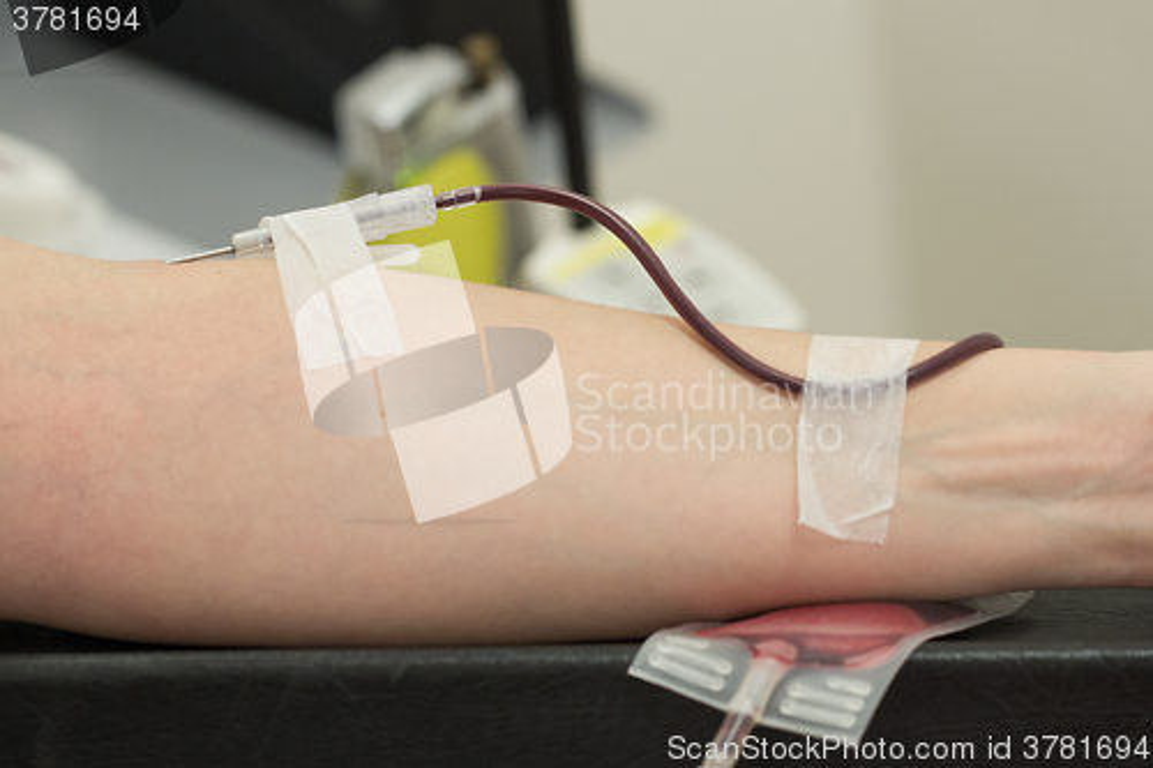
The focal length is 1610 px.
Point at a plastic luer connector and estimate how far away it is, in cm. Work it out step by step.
Position in the image: (367, 220)
Edge pixels: (234, 247), (434, 204)
Size in pixels = sqrt((434 - 234)**2 + (247 - 204)**2) = 205 px
True size ~ 5.0 cm
Distance = focal length * true size / size in pixels = 1610 * 5.0 / 205 = 39.3 cm
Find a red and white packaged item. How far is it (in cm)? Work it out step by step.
Position in the image: (805, 663)
Edge pixels: (635, 676), (1031, 593)
Size in pixels = sqrt((1031 - 635)**2 + (676 - 593)**2) = 405 px
True size ~ 9.0 cm
Distance = focal length * true size / size in pixels = 1610 * 9.0 / 405 = 35.8 cm
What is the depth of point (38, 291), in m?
0.389
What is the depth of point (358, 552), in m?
0.375
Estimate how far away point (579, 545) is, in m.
0.379
